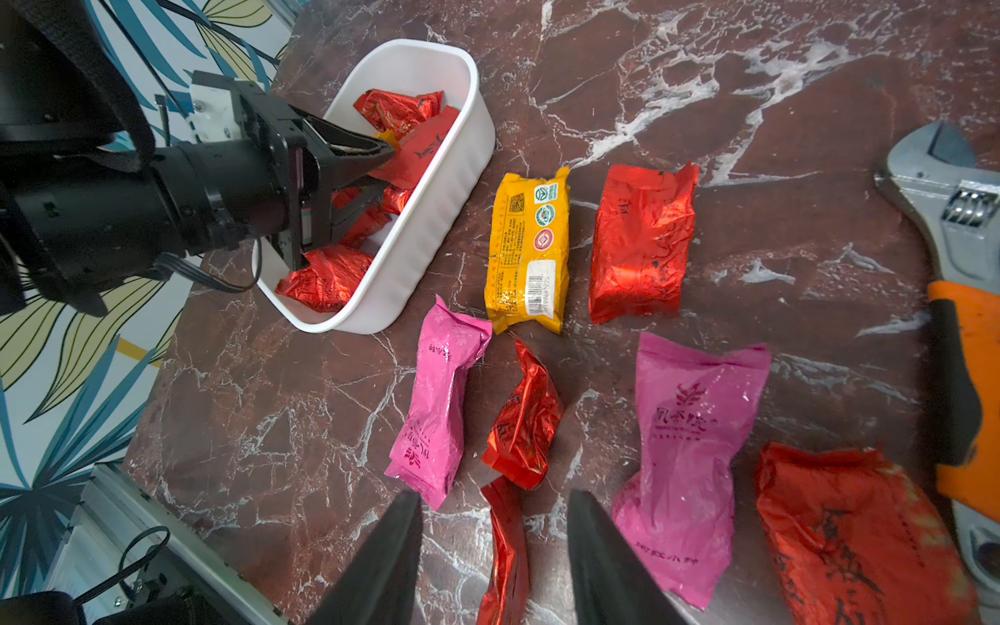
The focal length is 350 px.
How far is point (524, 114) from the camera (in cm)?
32.1
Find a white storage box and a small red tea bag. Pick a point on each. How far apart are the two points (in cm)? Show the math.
White storage box: at (411, 68), depth ≈ 33.2 cm
Small red tea bag: at (522, 433), depth ≈ 22.2 cm
Difference in the image plane ≈ 30.0 cm
Depth difference = 33.2 − 22.2 = 11.0 cm
Distance = √(difference in the image plane² + depth difference²) = √(30.0² + 11.0²) = 32.0 cm
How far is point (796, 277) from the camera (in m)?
0.20
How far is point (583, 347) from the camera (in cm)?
24.4
